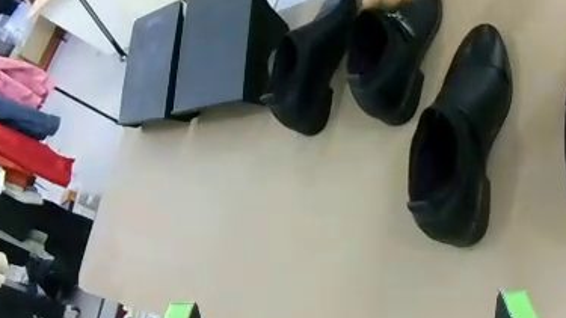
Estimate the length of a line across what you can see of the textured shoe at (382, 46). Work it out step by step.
Real span ≈ 9.4 cm
Opposite edges: (351, 38), (421, 56)
Span in pixels = √((421 − 351)² + (56 − 38)²) = 72 px
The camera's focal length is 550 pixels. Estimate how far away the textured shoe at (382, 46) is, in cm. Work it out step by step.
Depth = focal length × real span / span in pixels = 550 × 9.4 / 72 = 71.8 cm
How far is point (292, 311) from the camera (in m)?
0.702
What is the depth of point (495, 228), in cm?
56.6
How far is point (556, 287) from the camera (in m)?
0.495
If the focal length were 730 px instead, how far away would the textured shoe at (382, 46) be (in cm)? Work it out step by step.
Depth = focal length × real span / span in pixels = 730 × 9.4 / 72 = 95.3 cm
